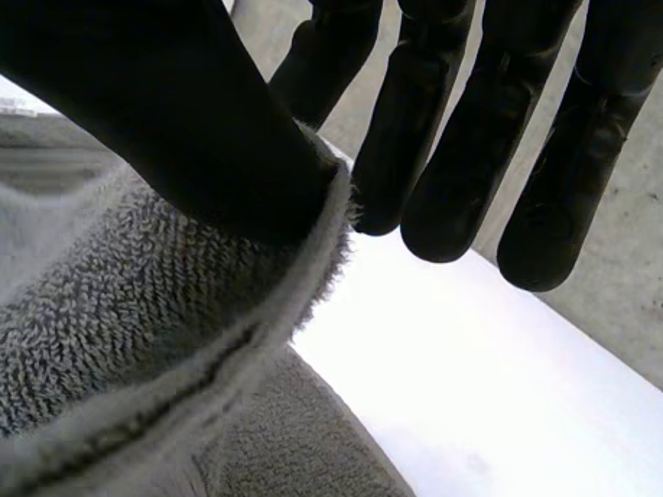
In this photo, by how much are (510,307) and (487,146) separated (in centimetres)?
52.6

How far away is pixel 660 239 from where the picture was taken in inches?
23.10

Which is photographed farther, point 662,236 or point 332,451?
point 662,236

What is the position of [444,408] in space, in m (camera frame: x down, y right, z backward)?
(0.120, 0.084, -0.418)

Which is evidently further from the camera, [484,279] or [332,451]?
[484,279]

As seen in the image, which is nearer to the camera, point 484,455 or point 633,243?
point 484,455

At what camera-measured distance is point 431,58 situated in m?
0.14

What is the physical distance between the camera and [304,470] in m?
0.29

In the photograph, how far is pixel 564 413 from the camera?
0.48 meters

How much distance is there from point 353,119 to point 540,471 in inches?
22.31

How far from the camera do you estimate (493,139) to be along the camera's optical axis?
0.13 meters

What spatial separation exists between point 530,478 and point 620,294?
31.5cm

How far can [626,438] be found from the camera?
480mm

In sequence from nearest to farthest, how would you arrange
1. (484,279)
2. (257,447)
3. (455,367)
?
(257,447) < (455,367) < (484,279)

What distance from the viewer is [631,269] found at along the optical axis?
60.8 centimetres

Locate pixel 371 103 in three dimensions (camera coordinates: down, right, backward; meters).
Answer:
(-0.203, 0.057, -0.806)

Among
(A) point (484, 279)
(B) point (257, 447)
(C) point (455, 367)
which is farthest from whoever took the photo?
(A) point (484, 279)

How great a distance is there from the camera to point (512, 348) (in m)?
0.54

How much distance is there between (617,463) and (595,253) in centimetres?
26.1

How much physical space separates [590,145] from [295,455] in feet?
0.77

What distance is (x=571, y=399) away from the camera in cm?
50.3

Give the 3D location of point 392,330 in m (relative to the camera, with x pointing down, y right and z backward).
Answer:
(0.070, 0.052, -0.481)

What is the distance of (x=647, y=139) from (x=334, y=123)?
426 millimetres
